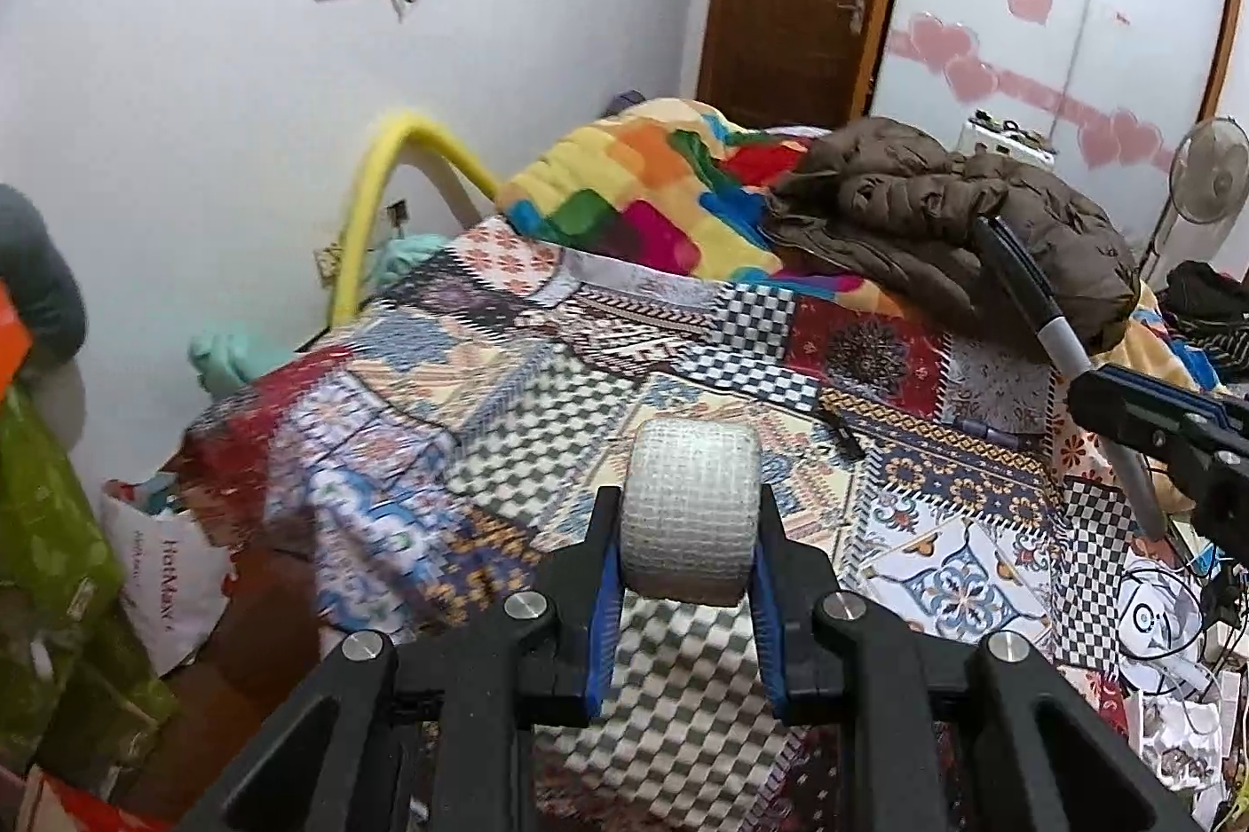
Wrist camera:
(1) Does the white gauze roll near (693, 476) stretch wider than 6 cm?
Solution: no
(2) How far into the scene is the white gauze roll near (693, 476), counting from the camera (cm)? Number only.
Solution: 9.6
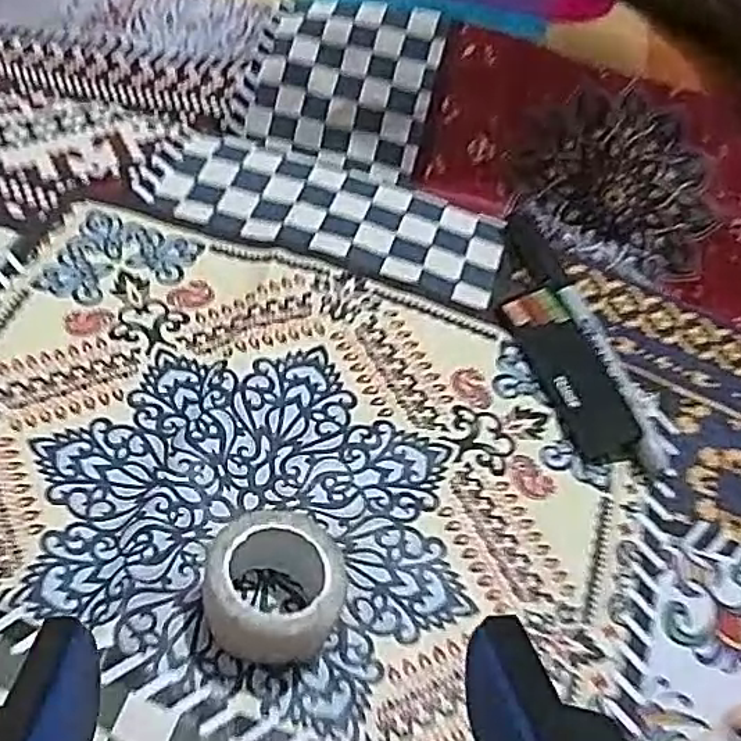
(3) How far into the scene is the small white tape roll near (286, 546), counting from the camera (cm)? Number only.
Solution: 22.6
